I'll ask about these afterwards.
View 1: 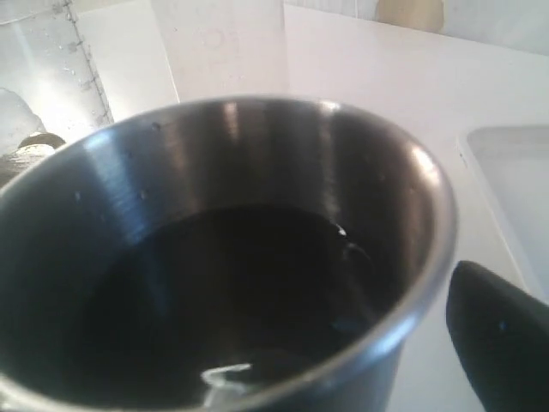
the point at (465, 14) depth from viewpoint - 50.3 cm
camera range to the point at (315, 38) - 59.7 cm
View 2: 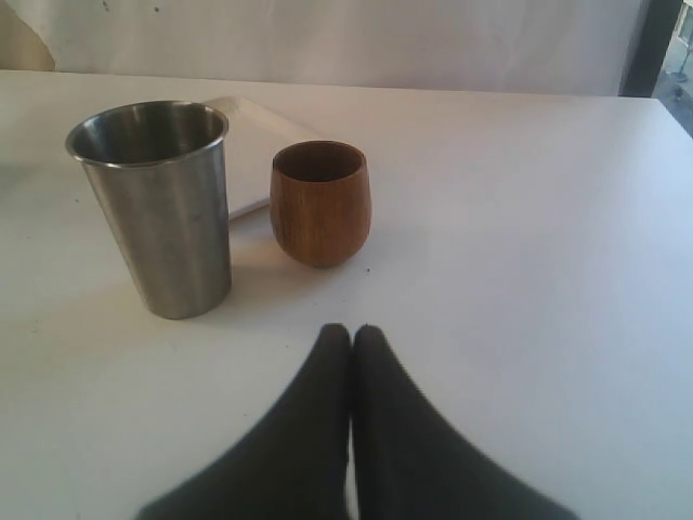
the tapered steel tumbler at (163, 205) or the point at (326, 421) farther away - The tapered steel tumbler at (163, 205)
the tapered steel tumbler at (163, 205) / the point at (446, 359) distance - 18.7 cm
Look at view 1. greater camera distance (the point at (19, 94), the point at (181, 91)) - The point at (181, 91)
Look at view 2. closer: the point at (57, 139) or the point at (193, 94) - The point at (57, 139)
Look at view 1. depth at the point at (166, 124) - 13.1 cm
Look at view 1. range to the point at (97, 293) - 11.5 cm
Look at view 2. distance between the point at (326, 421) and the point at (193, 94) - 67.7 cm
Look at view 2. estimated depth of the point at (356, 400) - 9.4 cm
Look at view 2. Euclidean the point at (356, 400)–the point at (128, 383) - 25.8 cm
